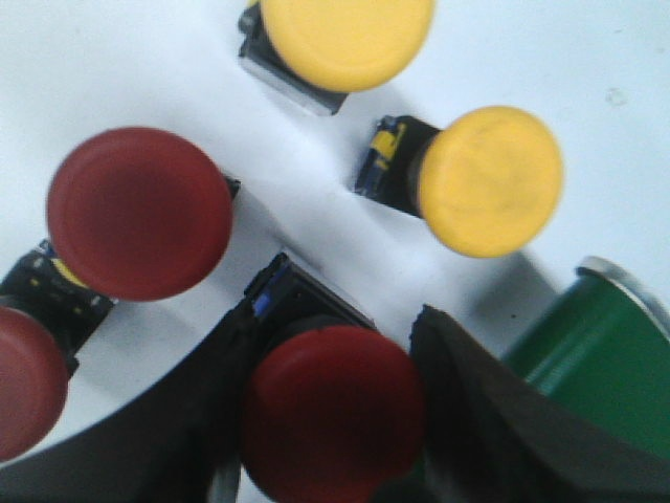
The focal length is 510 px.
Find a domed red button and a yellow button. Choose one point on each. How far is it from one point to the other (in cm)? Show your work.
Domed red button: pixel (333, 414), depth ≈ 9.9 cm
Yellow button: pixel (345, 46), depth ≈ 11.2 cm
Difference in the image plane ≈ 7.5 cm
Depth difference = 11.2 - 9.9 = 1.3 cm
Distance = √(difference in the image plane² + depth difference²) = √(7.5² + 1.3²) = 7.6 cm
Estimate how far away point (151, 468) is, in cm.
6.2
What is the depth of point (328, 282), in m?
0.163
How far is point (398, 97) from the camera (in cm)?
19.4
